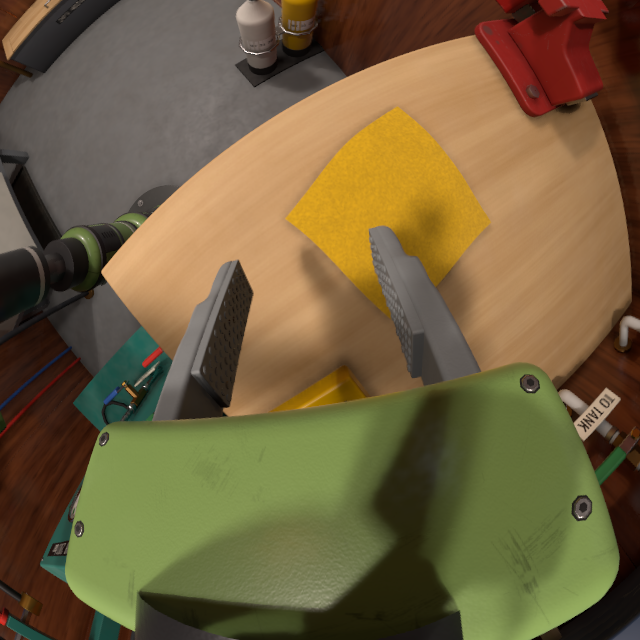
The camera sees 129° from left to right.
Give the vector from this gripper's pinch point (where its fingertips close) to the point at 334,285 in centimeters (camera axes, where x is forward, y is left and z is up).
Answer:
(11.3, -2.0, -0.2)

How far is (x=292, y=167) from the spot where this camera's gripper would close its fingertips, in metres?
0.121

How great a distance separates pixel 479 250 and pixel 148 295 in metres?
0.335

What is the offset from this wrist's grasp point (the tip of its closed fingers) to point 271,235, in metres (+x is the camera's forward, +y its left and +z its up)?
(0.092, 0.035, 0.039)

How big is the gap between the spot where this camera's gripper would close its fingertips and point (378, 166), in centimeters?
13.6

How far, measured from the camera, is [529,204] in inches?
9.57

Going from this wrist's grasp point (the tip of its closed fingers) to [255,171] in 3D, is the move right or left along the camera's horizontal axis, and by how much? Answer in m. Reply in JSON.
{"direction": "left", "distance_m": 0.048}

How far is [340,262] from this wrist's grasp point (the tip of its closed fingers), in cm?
10.6

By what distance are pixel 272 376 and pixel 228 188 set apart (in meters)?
0.185

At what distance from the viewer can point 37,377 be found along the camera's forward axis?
83.9 centimetres

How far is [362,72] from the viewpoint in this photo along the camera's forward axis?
0.186 meters

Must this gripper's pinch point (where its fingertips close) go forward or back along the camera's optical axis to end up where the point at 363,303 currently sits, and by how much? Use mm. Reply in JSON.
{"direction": "forward", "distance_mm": 122}

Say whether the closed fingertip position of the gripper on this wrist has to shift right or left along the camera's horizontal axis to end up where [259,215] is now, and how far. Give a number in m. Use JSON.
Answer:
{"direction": "left", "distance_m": 0.045}

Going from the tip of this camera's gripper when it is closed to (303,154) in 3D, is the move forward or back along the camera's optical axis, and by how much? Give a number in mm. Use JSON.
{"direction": "forward", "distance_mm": 70}

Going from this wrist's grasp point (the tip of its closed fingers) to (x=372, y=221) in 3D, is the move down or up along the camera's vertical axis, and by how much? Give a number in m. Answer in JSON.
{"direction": "up", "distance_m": 0.053}

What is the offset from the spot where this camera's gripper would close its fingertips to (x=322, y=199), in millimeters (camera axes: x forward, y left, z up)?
(81, -9, 67)

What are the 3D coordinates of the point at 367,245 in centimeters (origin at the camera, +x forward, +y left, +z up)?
(24.1, -4.2, 6.6)

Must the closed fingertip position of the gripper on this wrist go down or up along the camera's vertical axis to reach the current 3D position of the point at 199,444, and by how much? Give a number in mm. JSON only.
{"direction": "down", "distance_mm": 57}

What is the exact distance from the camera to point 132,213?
687 mm

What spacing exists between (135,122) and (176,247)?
1.165 meters
